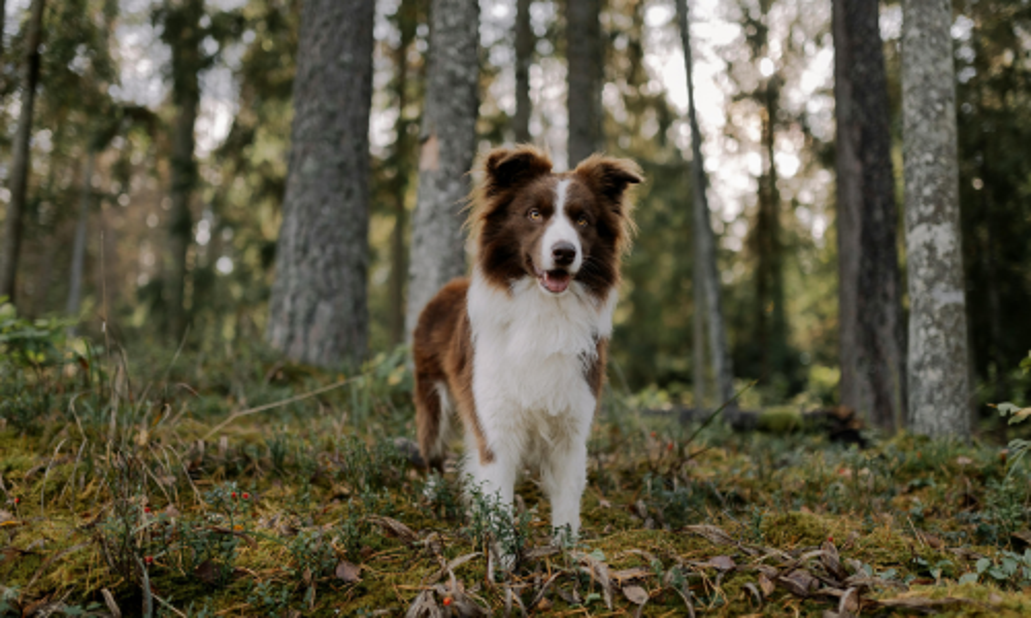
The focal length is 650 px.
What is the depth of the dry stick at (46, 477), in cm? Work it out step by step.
Edges: (66, 437), (42, 512)
Physical span: about 37.3 cm
Span in pixels = sqrt((66 - 42)^2 + (512 - 437)^2) = 79 px
Distance from the camera = focal length * physical span / span in pixels = 650 * 37.3 / 79 = 306.9 cm
